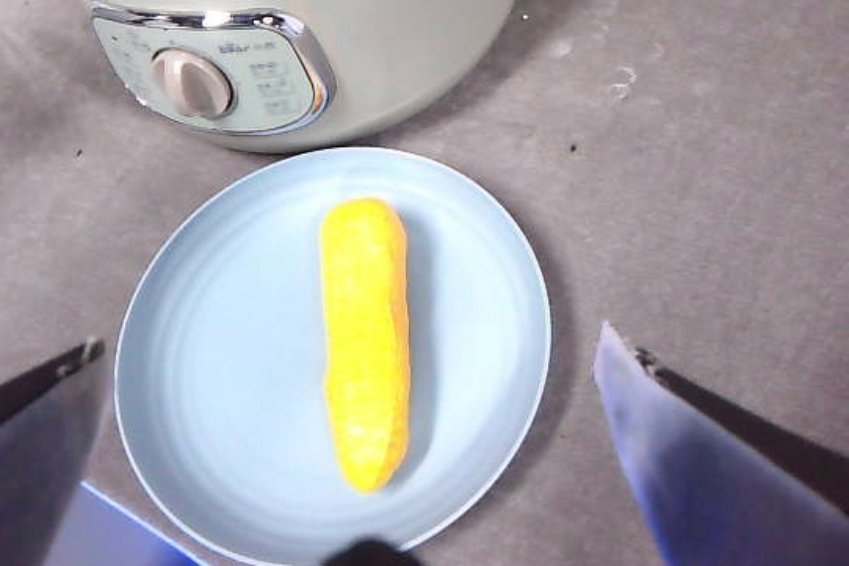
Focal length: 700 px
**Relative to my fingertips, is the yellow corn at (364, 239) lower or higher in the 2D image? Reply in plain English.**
The yellow corn at (364, 239) is higher in the 2D image.

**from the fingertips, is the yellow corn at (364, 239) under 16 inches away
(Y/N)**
Y

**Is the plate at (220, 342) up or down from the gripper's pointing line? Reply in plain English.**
For pointing at the plate at (220, 342), the required vertical shift in the gripper's frame is down.

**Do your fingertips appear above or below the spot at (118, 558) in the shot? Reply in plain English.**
The fingertips appear above the spot at (118, 558) in the shot.

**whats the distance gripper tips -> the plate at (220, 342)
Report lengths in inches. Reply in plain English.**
Straight-line range from the fingertips to the plate: 9.0 inches.

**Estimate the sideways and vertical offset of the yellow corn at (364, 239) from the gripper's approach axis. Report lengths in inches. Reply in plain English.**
Aligning the claw with the yellow corn at (364, 239) in the end effector's frame takes 0.1 inches to the right and 2.0 inches down.

